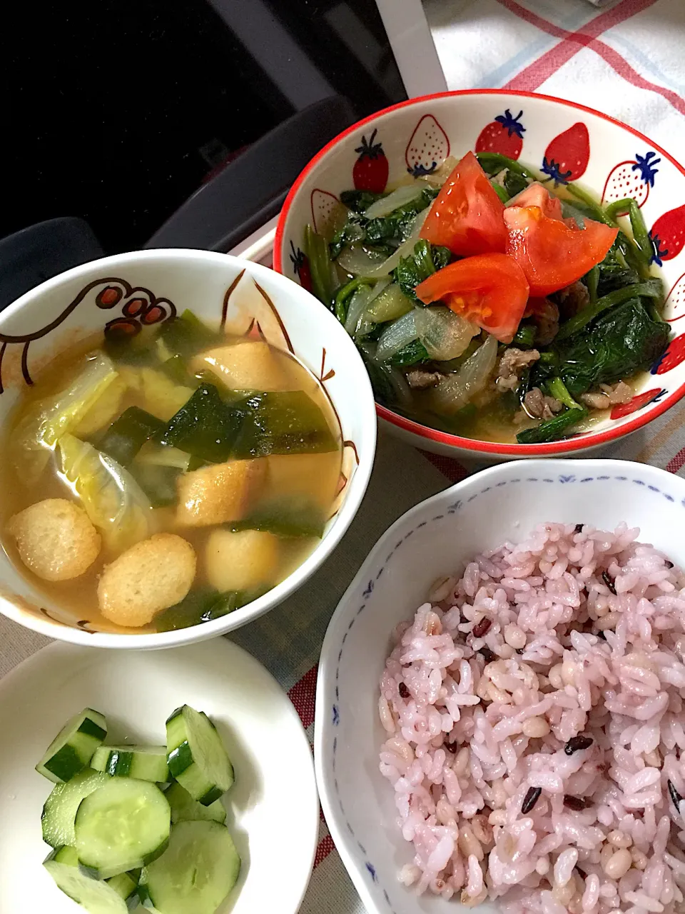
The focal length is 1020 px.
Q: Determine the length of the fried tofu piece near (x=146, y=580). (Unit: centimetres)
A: Probably 3 cm.
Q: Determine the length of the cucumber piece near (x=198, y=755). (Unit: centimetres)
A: Probably 3 cm.
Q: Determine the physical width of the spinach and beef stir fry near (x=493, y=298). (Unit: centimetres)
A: Looks like 13 cm.
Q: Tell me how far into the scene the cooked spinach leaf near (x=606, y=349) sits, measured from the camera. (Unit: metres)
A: It's roughly 0.36 m from the lens.
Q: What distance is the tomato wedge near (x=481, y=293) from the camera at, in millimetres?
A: About 347 mm.
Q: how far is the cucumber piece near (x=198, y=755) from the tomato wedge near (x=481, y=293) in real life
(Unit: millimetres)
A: About 175 mm apart.
